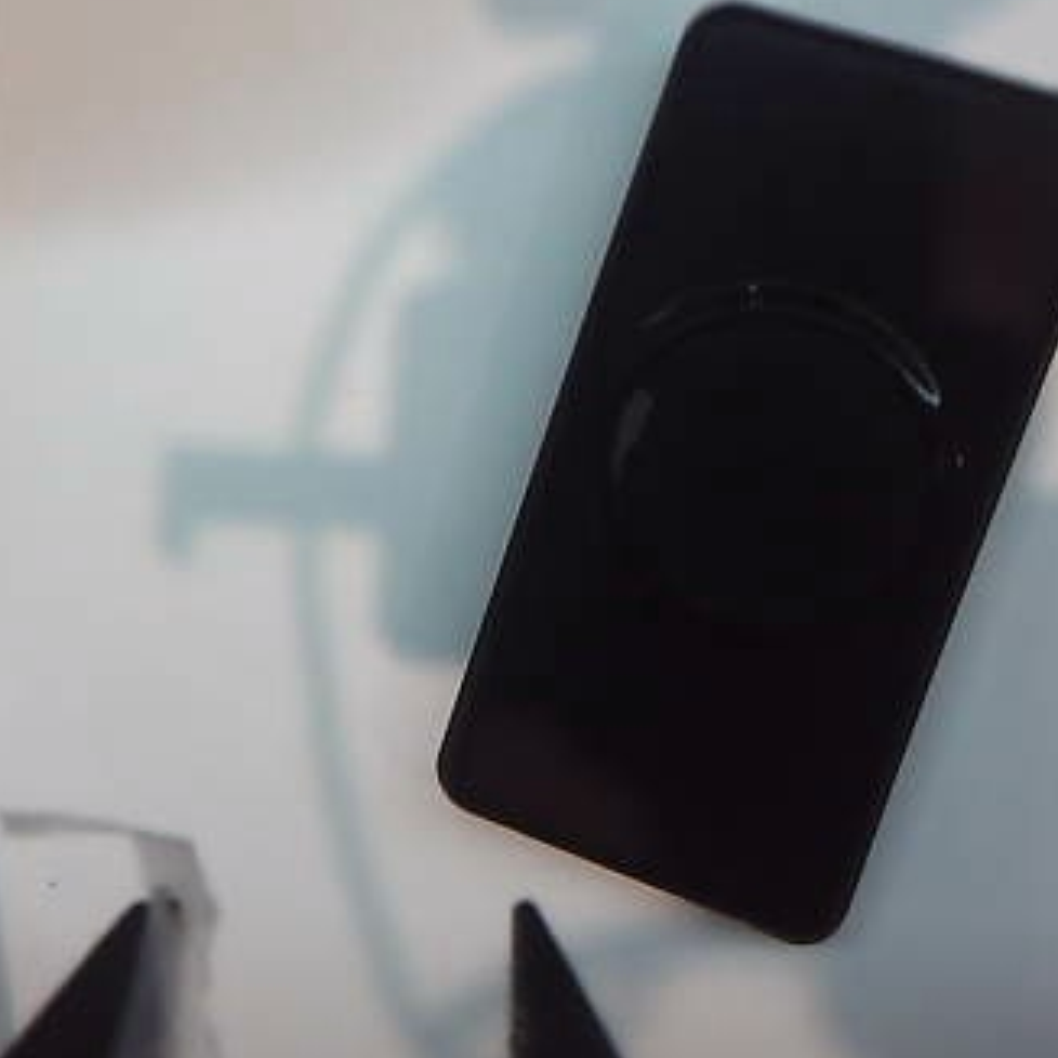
Can you tell whether the power bank at 790,465 is broader than 11 cm? No
Camera distance of the power bank at 790,465? Approx. 23.4 cm
